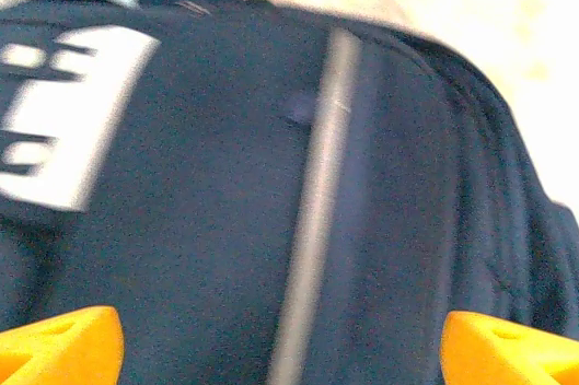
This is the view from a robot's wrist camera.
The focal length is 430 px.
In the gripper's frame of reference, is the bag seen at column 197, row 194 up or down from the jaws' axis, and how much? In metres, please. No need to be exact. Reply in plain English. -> For the arm to point straight at the bag seen at column 197, row 194, its up/down shift in the gripper frame is 0.02 metres down.
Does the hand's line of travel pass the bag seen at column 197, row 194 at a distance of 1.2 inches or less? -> Nope.
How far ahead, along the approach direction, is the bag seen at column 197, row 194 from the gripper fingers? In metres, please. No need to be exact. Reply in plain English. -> The fingertips would draw even with the bag seen at column 197, row 194 after a forward move of 0.10 metres.
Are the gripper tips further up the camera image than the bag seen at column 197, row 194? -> Nope.
